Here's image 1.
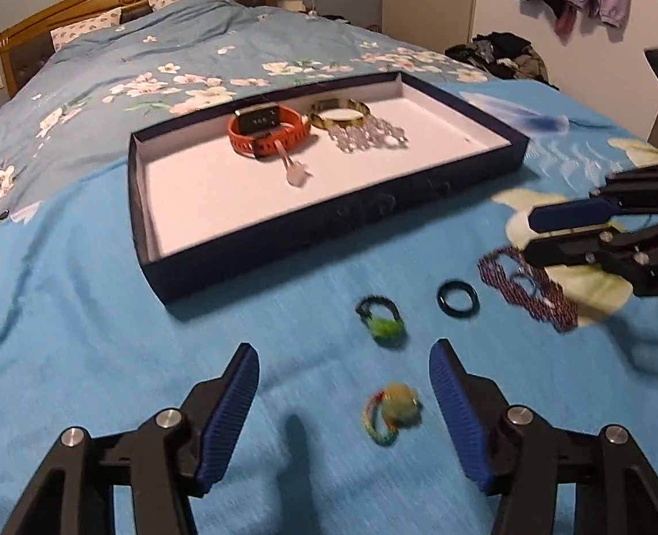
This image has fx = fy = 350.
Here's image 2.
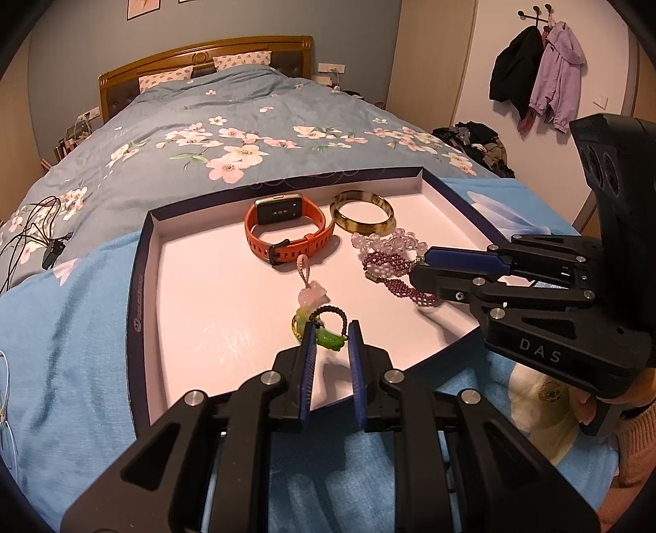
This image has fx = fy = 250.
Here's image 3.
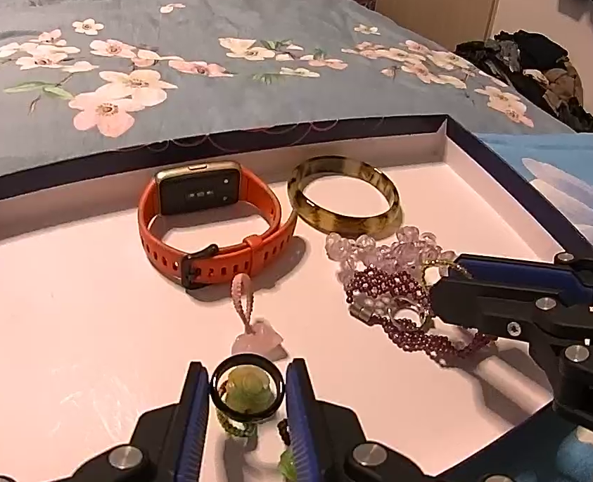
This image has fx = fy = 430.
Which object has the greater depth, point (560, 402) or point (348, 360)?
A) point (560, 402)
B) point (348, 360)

B

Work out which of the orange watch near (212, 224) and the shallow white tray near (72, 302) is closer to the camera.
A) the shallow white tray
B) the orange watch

A

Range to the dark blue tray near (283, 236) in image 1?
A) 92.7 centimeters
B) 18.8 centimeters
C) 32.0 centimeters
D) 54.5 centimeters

B

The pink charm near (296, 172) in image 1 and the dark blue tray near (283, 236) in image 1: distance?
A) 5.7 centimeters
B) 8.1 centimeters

B

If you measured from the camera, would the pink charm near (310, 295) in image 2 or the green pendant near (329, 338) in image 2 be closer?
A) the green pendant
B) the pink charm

A

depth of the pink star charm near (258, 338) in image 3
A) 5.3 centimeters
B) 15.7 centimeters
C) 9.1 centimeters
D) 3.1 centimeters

B

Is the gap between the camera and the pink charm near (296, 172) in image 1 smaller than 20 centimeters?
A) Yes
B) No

B

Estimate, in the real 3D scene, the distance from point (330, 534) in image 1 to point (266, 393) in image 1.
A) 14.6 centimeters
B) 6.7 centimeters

B

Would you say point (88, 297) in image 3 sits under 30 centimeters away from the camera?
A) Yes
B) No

A

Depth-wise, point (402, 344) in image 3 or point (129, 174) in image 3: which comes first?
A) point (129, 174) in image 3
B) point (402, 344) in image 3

B

